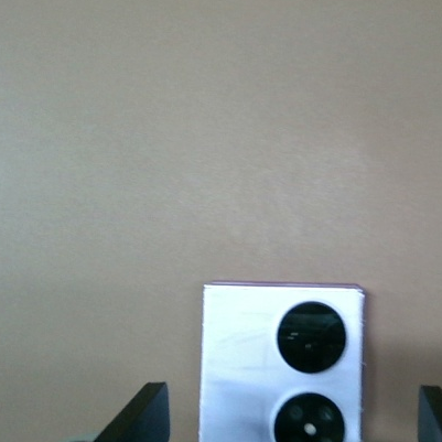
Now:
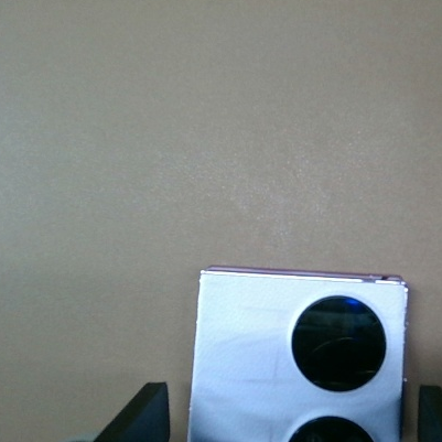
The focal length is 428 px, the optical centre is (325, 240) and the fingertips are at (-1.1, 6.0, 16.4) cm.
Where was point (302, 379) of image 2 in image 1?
[285, 365]
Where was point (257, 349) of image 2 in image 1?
[250, 344]
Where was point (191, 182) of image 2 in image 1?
[193, 213]
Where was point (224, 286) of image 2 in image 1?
[223, 296]
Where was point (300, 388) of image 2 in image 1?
[283, 372]
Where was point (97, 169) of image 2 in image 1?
[113, 203]
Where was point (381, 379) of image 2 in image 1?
[345, 363]
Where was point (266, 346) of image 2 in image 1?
[257, 341]
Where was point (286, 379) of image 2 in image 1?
[273, 366]
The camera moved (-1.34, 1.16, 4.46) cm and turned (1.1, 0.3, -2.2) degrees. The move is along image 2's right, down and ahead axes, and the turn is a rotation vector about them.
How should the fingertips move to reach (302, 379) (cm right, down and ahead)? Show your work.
Same point in image 1: (285, 365)
Lens distortion: small
Corrected for the turn = (285, 365) rotated by (-1.1, -0.3, 2.2) degrees = (278, 372)
Disparity in x = 278 − 302 = -24 px
Pixels from centre = 278 − 325 = -47 px
Depth = (focal length × move right − pixels from centre × move ahead) / disparity = (428 × (-1.34) − (-47) × 4.46) / (-24) = (-573.52 − (-209.62)) / (-24) = -363.9 / (-24) = 15.2 cm
Right of the camera = (x − centre x) × depth / focal length = (302 − 325) × 15.2 / 428 = -0.8 cm
Down from the camera = (y − centre y) × depth / focal length = (379 − 240) × 15.2 / 428 = 4.9 cm
From the fingertips = (right, down, depth) − fingertips = (-0.8, 4.9, 15.2) − (-1.1, 6.0, 16.4) = (0.3, -1.1, -1.2) cm
Would the fingertips close on that exact spot? maybe
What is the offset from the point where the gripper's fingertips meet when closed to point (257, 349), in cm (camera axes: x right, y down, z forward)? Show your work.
Same point in image 1: (250, 344)
Lens distortion: small
Corrected for the turn = (250, 344) rotated by (-1.1, -0.3, 2.2) degrees = (243, 350)
Disparity in x = 243 − 257 = -14 px
Pixels from centre = 243 − 325 = -82 px
Depth = (focal length × move right − pixels from centre × move ahead) / disparity = (428 × (-1.34) − (-82) × 4.46) / (-14) = (-573.52 − (-365.72)) / (-14) = -207.8 / (-14) = 14.8 cm
Right of the camera = (x − centre x) × depth / focal length = (257 − 325) × 14.8 / 428 = -2.4 cm
Down from the camera = (y − centre y) × depth / focal length = (349 − 240) × 14.8 / 428 = 3.8 cm
From the fingertips = (right, down, depth) − fingertips = (-2.4, 3.8, 14.8) − (-1.1, 6.0, 16.4) = (-1.3, -2.2, -1.6) cm
Would the fingertips close on that exact spot? no
